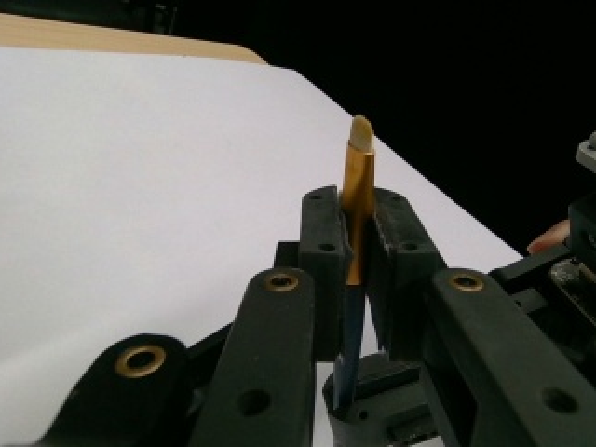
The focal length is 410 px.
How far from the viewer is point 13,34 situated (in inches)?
14.98

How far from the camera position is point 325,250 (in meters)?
0.084

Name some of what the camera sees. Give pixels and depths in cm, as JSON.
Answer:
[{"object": "thin dark blue pencil", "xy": [358, 187], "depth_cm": 9.7}]

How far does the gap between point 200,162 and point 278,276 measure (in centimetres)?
26.8

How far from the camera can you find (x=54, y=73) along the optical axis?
32.7 cm

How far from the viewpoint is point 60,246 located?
220 mm

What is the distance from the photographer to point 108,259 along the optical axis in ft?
0.743

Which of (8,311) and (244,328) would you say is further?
(8,311)

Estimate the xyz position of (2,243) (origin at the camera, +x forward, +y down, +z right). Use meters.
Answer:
(0.208, 0.010, -0.145)

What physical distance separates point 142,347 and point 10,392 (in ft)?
0.469

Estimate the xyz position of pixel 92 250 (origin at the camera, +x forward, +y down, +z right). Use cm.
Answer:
(22.6, 1.5, -11.1)

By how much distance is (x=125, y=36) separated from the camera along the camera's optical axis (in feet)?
1.568

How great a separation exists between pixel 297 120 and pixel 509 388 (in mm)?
439

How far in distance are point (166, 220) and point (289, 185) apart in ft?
0.411

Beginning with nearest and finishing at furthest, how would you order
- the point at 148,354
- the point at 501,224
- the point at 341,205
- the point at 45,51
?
the point at 148,354 < the point at 341,205 < the point at 45,51 < the point at 501,224

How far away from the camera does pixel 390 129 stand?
1129 millimetres

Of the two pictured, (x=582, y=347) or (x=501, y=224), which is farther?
(x=501, y=224)

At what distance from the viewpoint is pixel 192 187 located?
299 millimetres
